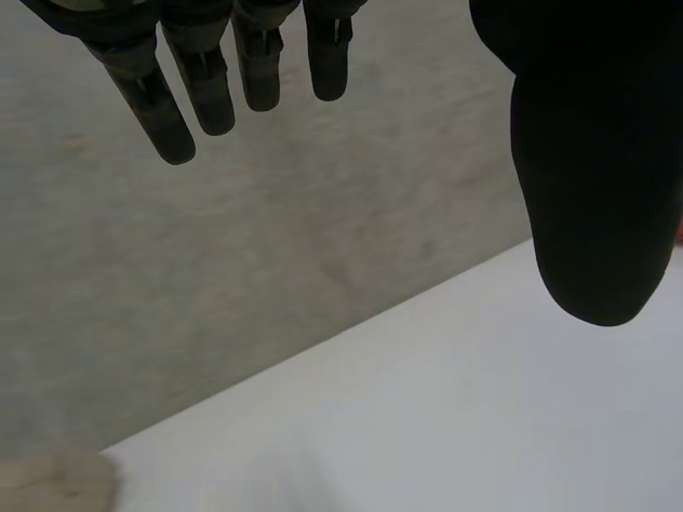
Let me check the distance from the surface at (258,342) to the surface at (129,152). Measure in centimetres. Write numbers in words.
Thirty-four centimetres
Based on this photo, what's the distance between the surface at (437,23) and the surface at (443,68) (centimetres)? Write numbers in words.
Eight centimetres
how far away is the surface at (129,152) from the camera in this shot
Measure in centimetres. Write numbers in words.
Fifty-nine centimetres
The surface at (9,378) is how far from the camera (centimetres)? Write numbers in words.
Fifty-six centimetres
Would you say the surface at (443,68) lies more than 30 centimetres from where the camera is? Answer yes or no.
Yes
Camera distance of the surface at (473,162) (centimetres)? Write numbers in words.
Eighty centimetres
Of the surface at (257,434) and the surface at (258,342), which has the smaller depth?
The surface at (257,434)
